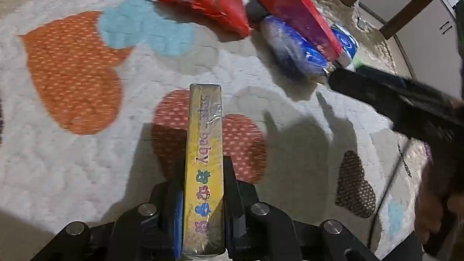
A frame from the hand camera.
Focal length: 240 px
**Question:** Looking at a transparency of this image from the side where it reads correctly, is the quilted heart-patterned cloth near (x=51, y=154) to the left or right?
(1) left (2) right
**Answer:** 1

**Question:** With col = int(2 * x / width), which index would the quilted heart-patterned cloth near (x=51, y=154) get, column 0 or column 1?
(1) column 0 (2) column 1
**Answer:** 1

